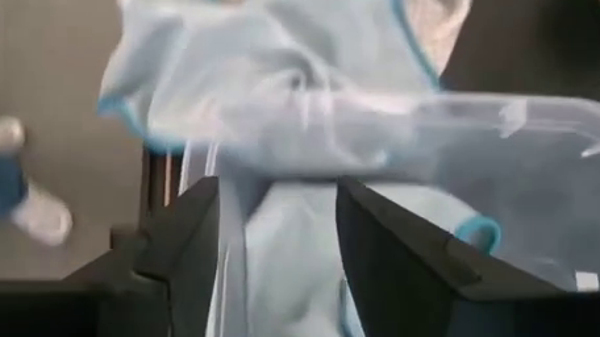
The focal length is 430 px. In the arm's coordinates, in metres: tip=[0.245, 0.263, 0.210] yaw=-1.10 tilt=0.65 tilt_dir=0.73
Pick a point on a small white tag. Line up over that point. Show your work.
Small white tag: at (586, 277)
Spot straight below the gripper: (306, 215)
Gap right in the image ≈ 0.119 m
Gap up in the image ≈ -0.028 m
Image right, in the arm's axes = (cos(yaw), sin(yaw)) = (cos(-1.10), sin(-1.10)) = (0.454, -0.891)
Image up, in the arm's axes = (-sin(yaw), cos(yaw)) = (0.891, 0.454)
Move = gap right × image right + gap up × image up = 0.119 × (0.454, -0.891) + (-0.028) × (0.891, 0.454) = (0.029, -0.119) m
Goal = tip + move = (0.245, 0.263) + (0.029, -0.119) = (0.274, 0.144) m
Length of the move = √(0.029² + (-0.119)²) = 0.122 m
Lined up before moving (within 0.02 m)? 0.122 ≥ 0.02, so no
